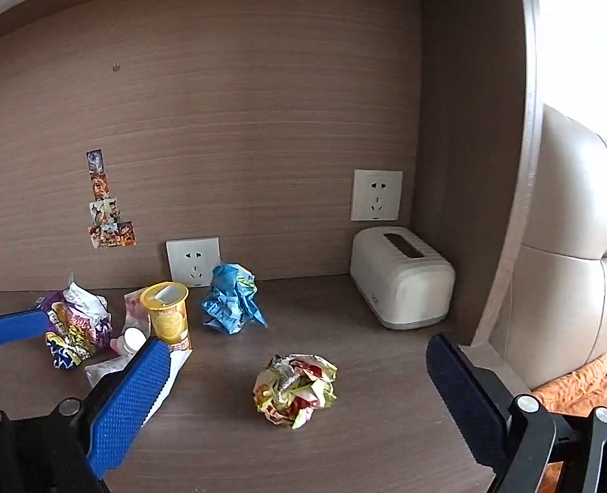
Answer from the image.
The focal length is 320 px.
Q1. Point to the white toaster-shaped box. Don't guess: give "null" if it isn't shown.
A1. (400, 285)

Q2. How far is the yellow cup from where the picture was taken? Don't guess: give "null" if it isn't shown.
A2. 32 centimetres.

Q3. Going by depth from the camera, is the spot at pixel (297, 61) the nearer one relative to the purple snack bag? Return a boolean. Don't guess: give "null" if it isn't shown.
A3. False

